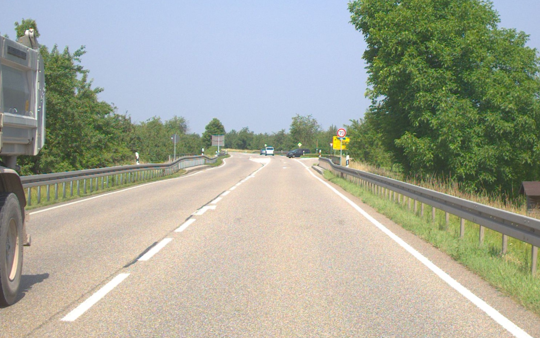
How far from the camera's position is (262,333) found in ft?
33.9

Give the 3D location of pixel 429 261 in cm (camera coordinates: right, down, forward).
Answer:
(216, 124, 1706)

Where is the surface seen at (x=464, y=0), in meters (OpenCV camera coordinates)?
(8.70, -7.47, 56.20)

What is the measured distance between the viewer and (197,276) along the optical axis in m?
14.8

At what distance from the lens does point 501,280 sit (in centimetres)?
1433

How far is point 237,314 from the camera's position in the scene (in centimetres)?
1147

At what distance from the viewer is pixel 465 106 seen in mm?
52998

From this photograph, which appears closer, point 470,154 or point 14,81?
point 14,81

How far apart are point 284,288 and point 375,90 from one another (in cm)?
4093

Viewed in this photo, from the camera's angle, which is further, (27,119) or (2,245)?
(27,119)

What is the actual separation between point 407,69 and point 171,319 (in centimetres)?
4347

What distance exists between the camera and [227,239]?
20.6m

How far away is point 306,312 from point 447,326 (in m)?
1.46

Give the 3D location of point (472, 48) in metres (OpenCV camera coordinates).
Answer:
(8.65, -5.10, 53.68)

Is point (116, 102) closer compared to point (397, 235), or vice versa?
point (397, 235)

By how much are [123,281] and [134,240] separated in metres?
6.07

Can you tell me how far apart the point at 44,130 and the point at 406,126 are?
43.6 meters

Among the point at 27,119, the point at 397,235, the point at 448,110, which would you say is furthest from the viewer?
the point at 448,110

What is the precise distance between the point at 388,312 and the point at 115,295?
2.89 meters

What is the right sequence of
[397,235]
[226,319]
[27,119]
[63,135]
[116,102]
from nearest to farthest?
[226,319] < [27,119] < [63,135] < [397,235] < [116,102]

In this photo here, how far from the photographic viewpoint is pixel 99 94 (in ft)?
180

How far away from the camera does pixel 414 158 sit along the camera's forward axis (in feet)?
197

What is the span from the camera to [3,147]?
11620 mm
